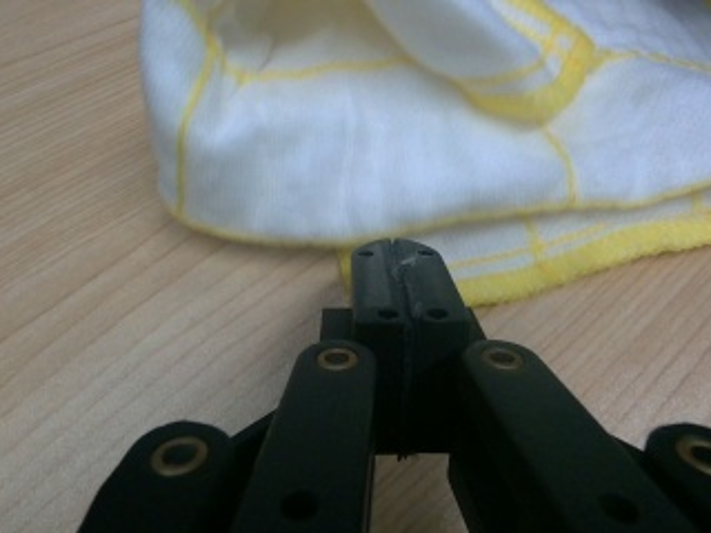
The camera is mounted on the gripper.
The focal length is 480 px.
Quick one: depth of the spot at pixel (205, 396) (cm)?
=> 10.5 cm
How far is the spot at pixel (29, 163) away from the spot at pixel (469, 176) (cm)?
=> 12.7 cm
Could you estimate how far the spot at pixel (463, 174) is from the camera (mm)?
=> 109 mm
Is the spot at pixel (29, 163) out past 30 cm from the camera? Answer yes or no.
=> No
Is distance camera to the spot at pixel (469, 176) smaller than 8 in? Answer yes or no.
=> Yes
